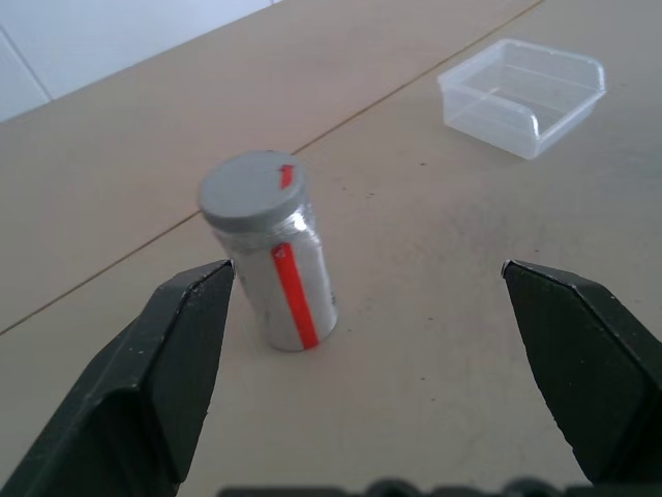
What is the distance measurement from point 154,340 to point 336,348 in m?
0.195

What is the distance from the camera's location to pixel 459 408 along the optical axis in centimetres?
21.4

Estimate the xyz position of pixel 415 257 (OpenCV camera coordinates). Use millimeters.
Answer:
(58, 5, 288)

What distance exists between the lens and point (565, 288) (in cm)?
7.9

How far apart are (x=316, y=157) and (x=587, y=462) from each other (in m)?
0.341

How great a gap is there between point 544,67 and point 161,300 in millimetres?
406

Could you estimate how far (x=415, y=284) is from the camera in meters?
0.273

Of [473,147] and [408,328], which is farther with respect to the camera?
[473,147]

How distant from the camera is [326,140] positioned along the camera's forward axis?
0.402 meters

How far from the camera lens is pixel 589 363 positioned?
7.1cm

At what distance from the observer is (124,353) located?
63 millimetres

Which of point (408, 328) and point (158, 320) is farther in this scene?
point (408, 328)

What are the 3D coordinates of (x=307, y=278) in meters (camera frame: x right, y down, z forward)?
(-0.013, 0.014, 0.208)

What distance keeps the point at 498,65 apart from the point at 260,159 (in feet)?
1.011

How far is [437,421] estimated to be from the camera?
21.1 centimetres

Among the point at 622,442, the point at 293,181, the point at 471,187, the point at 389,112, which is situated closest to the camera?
the point at 622,442

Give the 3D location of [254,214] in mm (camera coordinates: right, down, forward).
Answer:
(-32, -15, 170)

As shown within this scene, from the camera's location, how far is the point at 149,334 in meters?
0.065

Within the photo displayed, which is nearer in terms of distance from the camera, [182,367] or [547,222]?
[182,367]

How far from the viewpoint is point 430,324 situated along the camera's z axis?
0.823 feet

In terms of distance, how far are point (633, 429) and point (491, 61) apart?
15.69 inches

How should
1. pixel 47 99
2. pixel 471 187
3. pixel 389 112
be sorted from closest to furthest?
1. pixel 471 187
2. pixel 389 112
3. pixel 47 99

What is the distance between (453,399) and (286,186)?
143 mm
